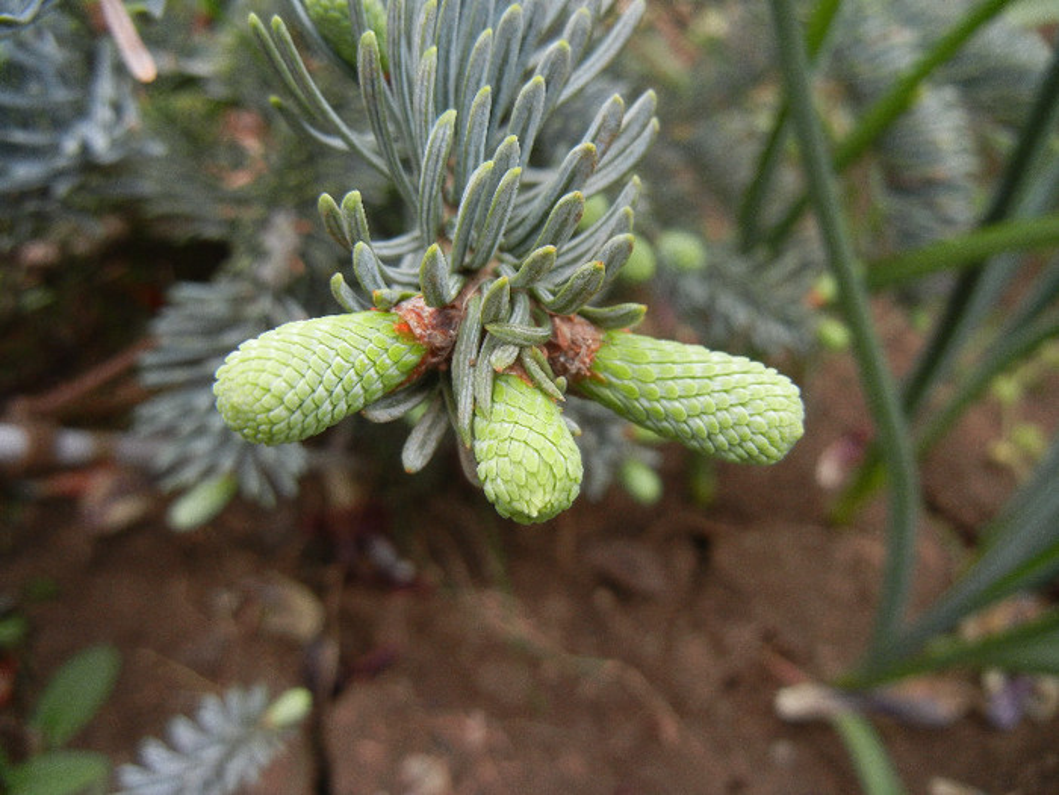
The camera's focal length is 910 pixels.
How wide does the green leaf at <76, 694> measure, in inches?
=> Approximately 0.4 inches.
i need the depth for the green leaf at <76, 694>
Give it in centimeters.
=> It's about 18.0 centimeters away.
